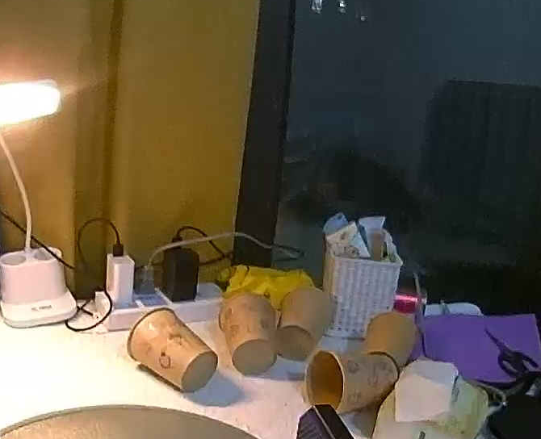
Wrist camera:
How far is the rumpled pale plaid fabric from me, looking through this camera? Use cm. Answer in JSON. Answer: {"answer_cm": null}
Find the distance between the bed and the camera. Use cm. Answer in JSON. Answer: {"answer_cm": null}
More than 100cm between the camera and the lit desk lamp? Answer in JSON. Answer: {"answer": false}
